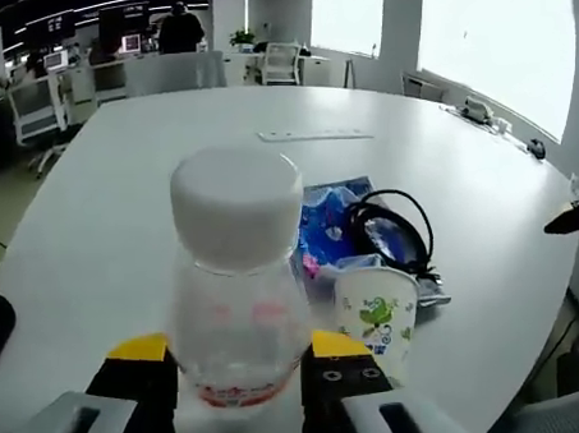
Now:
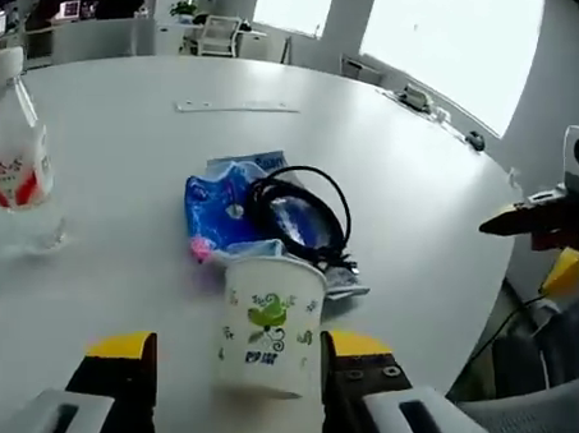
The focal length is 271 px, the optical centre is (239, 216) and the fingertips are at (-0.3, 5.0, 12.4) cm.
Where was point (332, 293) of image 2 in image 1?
[422, 300]
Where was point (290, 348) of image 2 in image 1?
[396, 341]
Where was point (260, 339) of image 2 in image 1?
[372, 334]
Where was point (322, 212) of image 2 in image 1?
[407, 231]
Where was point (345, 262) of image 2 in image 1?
[430, 274]
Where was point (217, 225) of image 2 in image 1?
[320, 245]
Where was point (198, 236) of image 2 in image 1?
[308, 255]
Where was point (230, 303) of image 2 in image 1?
[343, 307]
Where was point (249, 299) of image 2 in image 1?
[360, 303]
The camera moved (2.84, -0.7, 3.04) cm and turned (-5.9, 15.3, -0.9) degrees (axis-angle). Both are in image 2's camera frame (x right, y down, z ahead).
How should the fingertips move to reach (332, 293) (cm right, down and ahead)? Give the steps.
Match in image 1: (422, 300)
Lens distortion: too large to triangulate
Estimated depth ≈ 20.7 cm
Right of the camera ≈ 7.7 cm
Down from the camera ≈ 6.3 cm
Offset = (right, down, depth) - fingertips = (7.7, 6.3, 20.7) - (-0.3, 5.0, 12.4) = (8.0, 1.3, 8.3) cm
Between the fingers? no
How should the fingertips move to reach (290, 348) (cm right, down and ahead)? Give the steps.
Match in image 1: (396, 341)
Lens distortion: too large to triangulate
Estimated depth ≈ 13.3 cm
Right of the camera ≈ 2.8 cm
Down from the camera ≈ 7.2 cm
Offset = (right, down, depth) - fingertips = (2.8, 7.2, 13.3) - (-0.3, 5.0, 12.4) = (3.1, 2.2, 0.9) cm
Between the fingers? no
